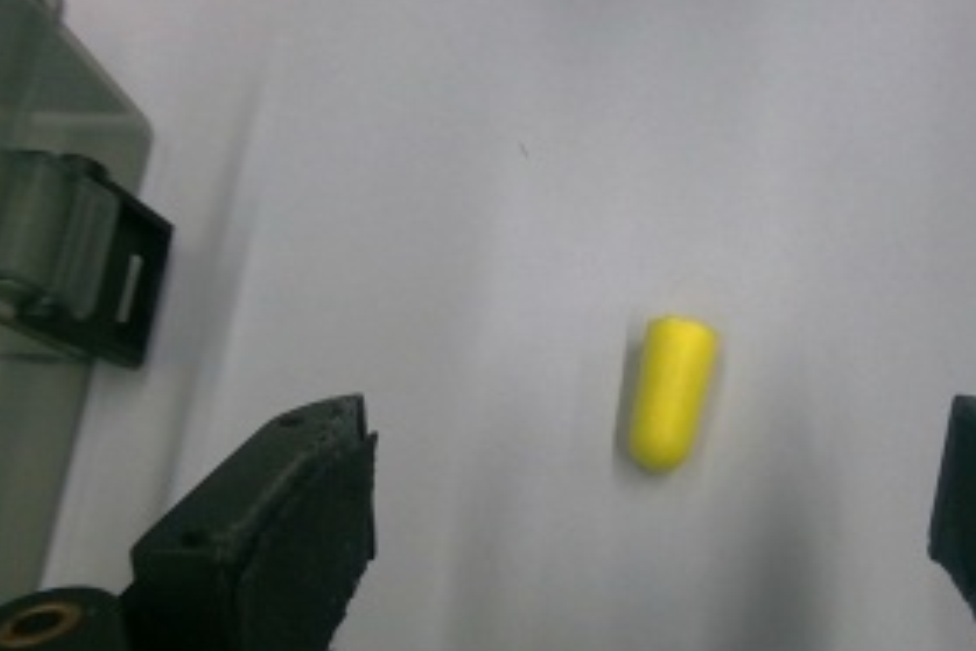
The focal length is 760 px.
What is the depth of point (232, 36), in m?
0.155
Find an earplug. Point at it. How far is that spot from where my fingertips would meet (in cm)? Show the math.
Where the fingertips would meet: pixel (652, 442), depth ≈ 11.4 cm
Earplug: pixel (673, 390), depth ≈ 12.5 cm
Forward = object depth − fingertip depth = 12.5 − 11.4 = 1.1 cm
Right of the fingertips ≈ 0.4 cm
Down from the fingertips ≈ -0.8 cm
Distance = √(forward² + right² + down²) = √(1.1² + 0.4² + (-0.8)²) = 1.4 cm
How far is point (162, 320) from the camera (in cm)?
13.9
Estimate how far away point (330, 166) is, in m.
0.147
